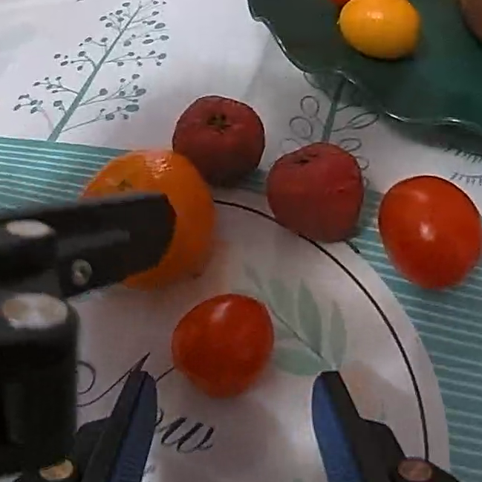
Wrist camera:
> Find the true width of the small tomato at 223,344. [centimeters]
2.9 cm
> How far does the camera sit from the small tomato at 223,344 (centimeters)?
12.0 cm
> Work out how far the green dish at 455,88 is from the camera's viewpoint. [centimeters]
17.2 cm
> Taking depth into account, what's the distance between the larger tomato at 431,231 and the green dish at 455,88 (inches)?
3.7 in
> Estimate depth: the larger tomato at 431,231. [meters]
0.122 m
